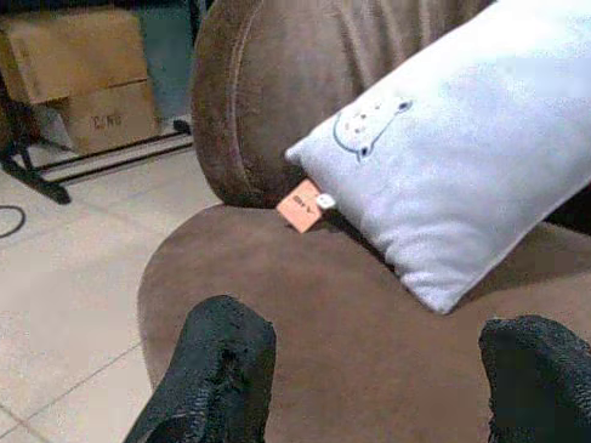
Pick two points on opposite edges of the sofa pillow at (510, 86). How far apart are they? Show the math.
Physical span ≈ 20.9 cm
Edge pixels: (463, 25), (586, 184)
Span in the image = √((586 - 463)² + (184 - 25)²) = 201 px
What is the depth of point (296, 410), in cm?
36.4
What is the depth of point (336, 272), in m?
0.473
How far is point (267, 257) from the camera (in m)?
0.502
